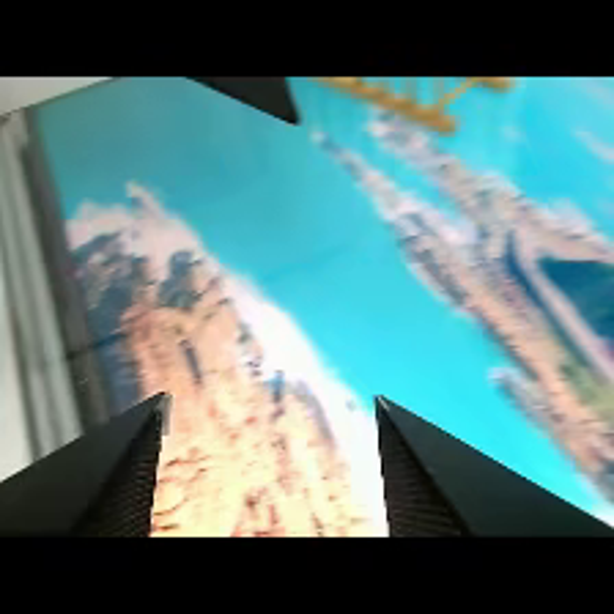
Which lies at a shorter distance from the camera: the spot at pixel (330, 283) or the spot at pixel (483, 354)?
spot at pixel (483, 354)
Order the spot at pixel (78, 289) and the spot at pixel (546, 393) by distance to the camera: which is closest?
spot at pixel (546, 393)
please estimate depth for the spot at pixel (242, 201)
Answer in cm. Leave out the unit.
67.2
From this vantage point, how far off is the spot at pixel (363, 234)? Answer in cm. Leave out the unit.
60.1
